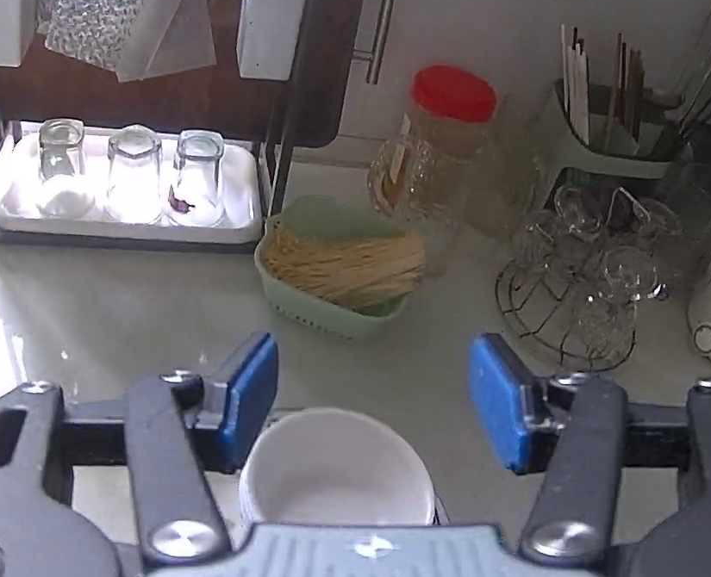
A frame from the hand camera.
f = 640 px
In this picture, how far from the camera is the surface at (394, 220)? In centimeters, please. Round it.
65 cm

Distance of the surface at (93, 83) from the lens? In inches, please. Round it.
22 in

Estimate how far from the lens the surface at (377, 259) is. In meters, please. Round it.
0.57 m

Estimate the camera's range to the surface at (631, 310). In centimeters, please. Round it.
58 cm

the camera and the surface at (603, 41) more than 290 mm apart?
Yes

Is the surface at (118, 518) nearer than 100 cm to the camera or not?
Yes

